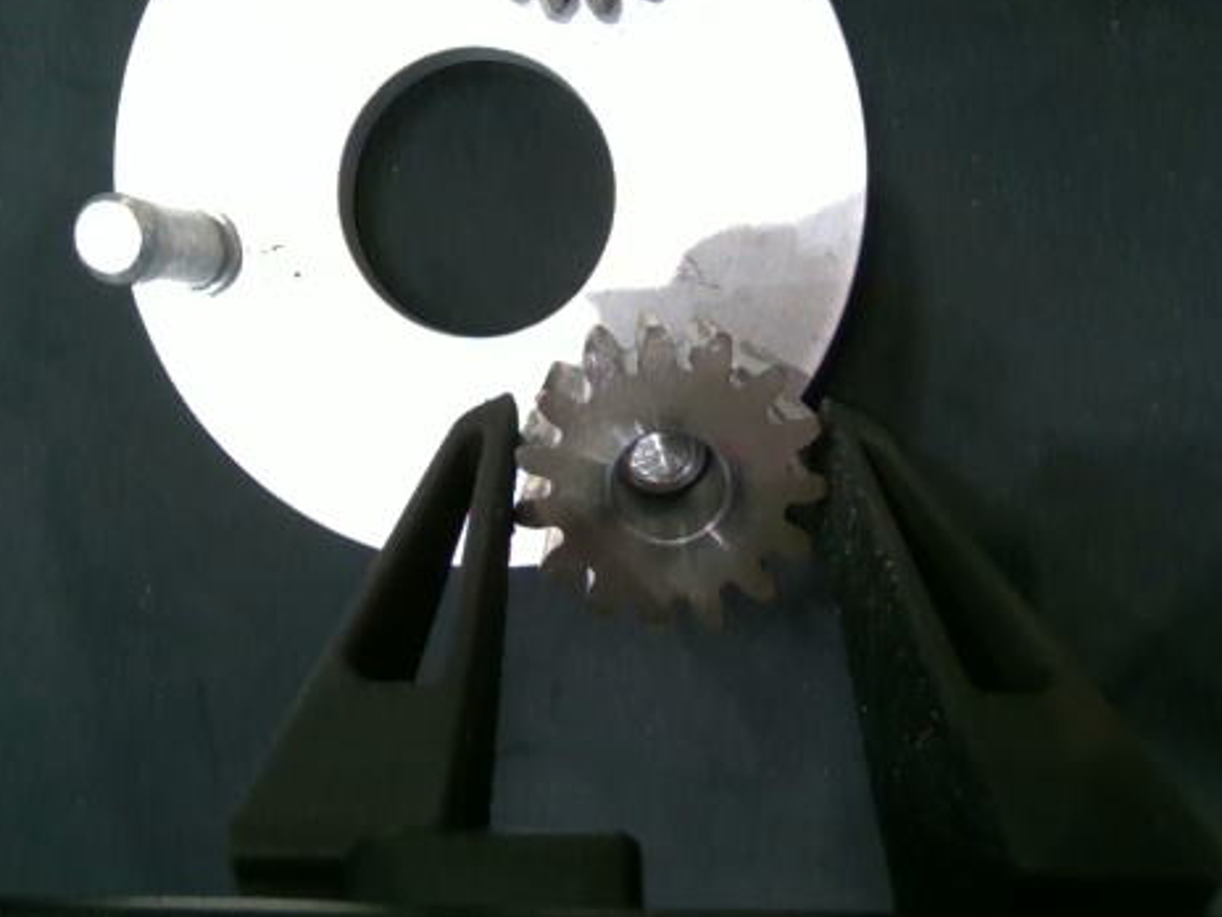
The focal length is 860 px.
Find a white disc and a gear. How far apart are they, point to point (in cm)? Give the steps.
White disc: at (325, 388), depth ≈ 16.1 cm
Gear: at (664, 433), depth ≈ 11.8 cm
Offset across the image ≈ 6.1 cm
Depth offset = 16.1 − 11.8 = 4.3 cm
Straight-line distance = √(offset across the image² + depth offset²) = √(6.1² + 4.3²) = 7.5 cm
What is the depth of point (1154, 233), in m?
0.151
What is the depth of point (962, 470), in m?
0.160
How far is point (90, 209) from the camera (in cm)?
13.2
